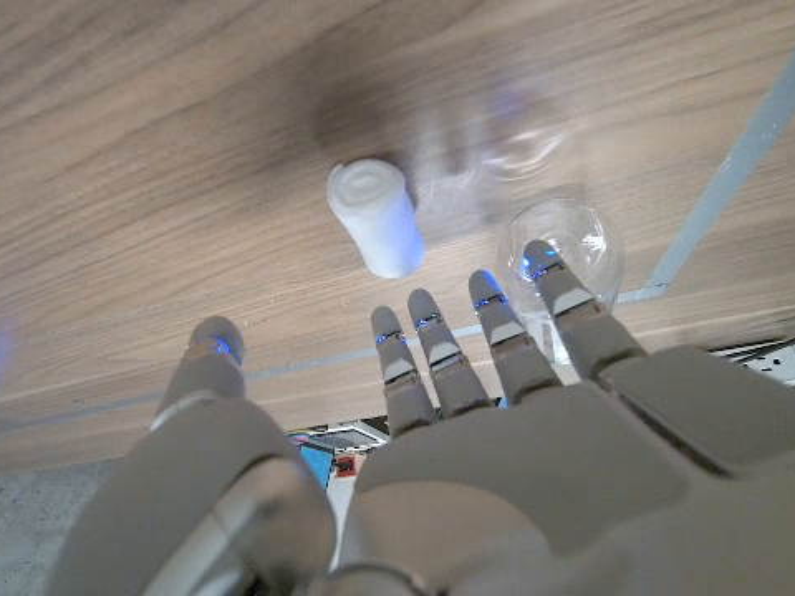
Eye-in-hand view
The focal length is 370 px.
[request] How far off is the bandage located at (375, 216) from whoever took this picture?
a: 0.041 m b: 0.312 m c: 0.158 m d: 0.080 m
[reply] c
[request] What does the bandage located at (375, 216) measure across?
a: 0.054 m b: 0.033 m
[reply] b
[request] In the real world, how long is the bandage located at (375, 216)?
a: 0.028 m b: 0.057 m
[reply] b
